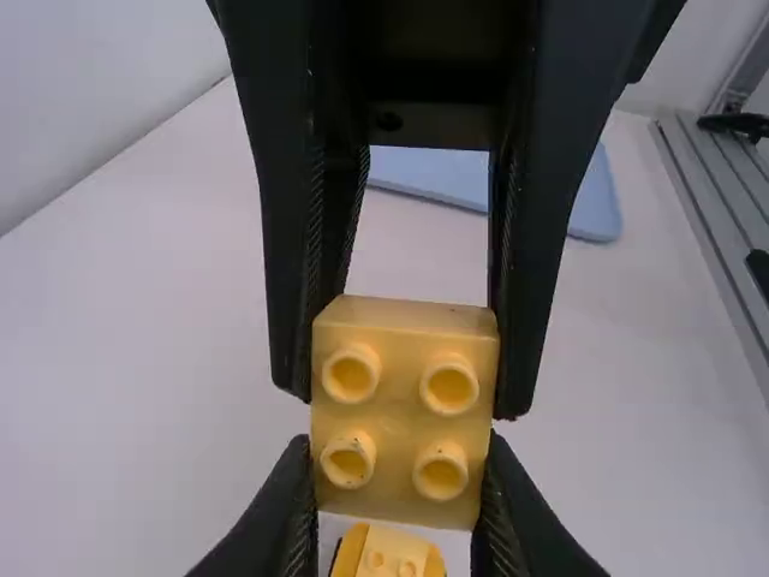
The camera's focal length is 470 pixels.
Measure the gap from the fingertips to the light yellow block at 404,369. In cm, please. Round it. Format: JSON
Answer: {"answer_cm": 3}
